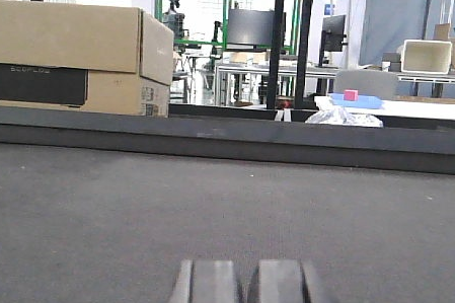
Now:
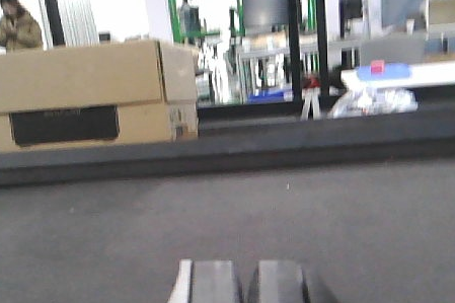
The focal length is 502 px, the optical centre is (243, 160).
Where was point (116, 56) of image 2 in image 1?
[95, 18]
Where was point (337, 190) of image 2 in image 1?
[301, 184]
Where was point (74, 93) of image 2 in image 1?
[46, 53]
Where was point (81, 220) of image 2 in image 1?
[32, 177]
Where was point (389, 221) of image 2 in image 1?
[349, 215]
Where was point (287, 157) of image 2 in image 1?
[254, 150]
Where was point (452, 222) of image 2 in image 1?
[410, 223]
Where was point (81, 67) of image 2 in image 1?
[58, 27]
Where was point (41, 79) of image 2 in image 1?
[13, 33]
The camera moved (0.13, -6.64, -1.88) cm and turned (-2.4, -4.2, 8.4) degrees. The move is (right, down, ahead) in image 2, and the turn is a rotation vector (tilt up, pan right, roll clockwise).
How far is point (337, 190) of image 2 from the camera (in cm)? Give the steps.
Match in image 1: (301, 184)
Lens distortion: small
With the camera's turn undone = (301, 184) rotated by (2.4, 4.2, -8.4) degrees = (340, 152)
Shift in y = 152 - 190 = -38 px
Pixels from centre = 152 - 160 = -8 px
Depth = (focal length * move down - pixels from centre * move ahead) / shift = (502 * (-6.64) - (-8) * (-1.88)) / (-38) = (-3333.28 - 15.04) / (-38) = -3348.32 / (-38) = 88.1 cm
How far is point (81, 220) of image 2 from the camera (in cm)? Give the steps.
Match in image 1: (32, 177)
Lens distortion: small
With the camera's turn undone = (32, 177) rotated by (2.4, 4.2, -8.4) degrees = (77, 183)
Shift in y = 183 - 220 = -37 px
Pixels from centre = 183 - 160 = 23 px
Depth = (focal length * move down - pixels from centre * move ahead) / shift = (502 * (-6.64) - 23 * (-1.88)) / (-37) = (-3333.28 - (-43.24)) / (-37) = -3290.04 / (-37) = 88.9 cm
